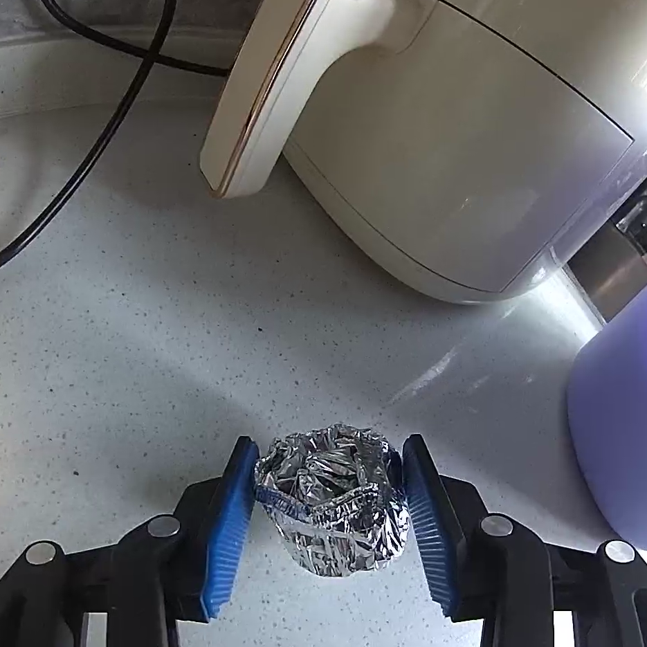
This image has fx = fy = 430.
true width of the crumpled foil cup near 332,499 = 0.037 metres
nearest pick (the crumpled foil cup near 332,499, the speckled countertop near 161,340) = the crumpled foil cup
